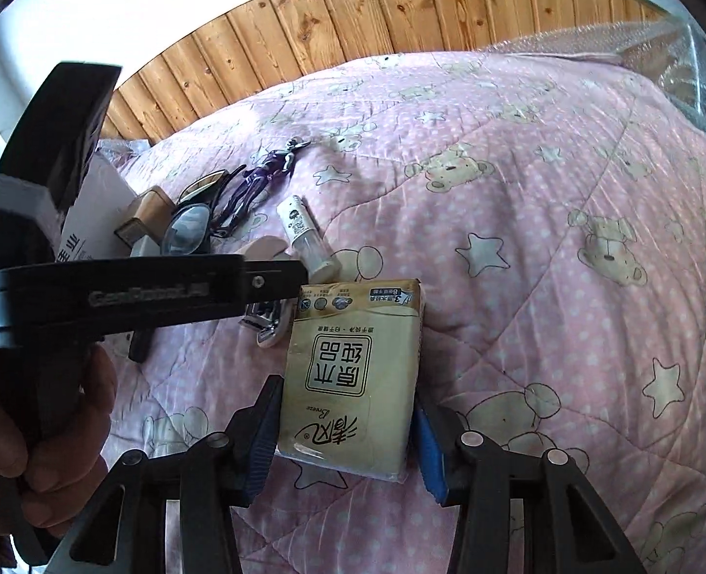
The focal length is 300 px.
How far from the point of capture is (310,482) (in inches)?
4.19

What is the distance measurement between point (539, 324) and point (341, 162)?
0.190 m

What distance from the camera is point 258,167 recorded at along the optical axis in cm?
23.8

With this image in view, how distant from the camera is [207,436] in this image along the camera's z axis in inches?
2.85

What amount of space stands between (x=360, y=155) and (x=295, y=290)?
0.153 m

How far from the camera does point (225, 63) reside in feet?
1.478

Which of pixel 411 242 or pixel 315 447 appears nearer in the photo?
pixel 315 447

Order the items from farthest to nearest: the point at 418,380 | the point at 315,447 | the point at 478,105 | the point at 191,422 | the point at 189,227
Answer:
the point at 478,105, the point at 189,227, the point at 191,422, the point at 418,380, the point at 315,447

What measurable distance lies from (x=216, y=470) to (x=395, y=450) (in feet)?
0.181

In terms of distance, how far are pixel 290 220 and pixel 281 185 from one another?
61mm

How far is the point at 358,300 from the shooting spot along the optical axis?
116 mm

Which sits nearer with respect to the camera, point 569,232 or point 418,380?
point 418,380

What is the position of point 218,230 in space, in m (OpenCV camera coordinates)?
(-0.104, -0.045, 0.215)

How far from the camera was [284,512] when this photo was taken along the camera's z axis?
0.100 m

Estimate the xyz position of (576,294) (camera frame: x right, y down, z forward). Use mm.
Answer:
(111, 2, 119)

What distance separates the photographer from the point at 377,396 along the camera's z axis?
95 millimetres

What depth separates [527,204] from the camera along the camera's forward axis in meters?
0.159

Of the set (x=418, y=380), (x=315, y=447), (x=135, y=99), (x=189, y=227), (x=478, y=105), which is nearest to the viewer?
(x=315, y=447)

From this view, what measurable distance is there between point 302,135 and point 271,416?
0.917 ft

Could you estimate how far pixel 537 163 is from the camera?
0.180 m

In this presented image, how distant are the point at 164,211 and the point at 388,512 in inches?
12.04

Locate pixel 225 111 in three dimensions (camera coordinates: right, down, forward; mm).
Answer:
(-248, -354, 488)

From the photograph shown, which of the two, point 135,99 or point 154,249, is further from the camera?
point 135,99
